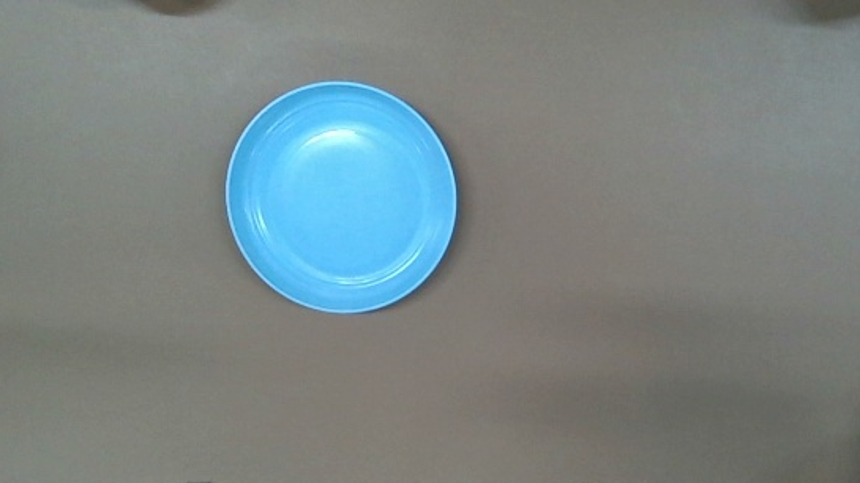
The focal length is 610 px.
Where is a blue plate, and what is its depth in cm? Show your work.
Position in the image: (340, 179)
Endpoints: (226, 197), (455, 197)
Size in the image = 455 - 226 = 229 px
Physical size ≈ 20.0 cm
Distance = focal length * physical size / size in the image = 610 * 20.0 / 229 = 53.3 cm
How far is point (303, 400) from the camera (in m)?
0.589
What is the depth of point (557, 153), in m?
0.537
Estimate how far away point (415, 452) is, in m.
0.599
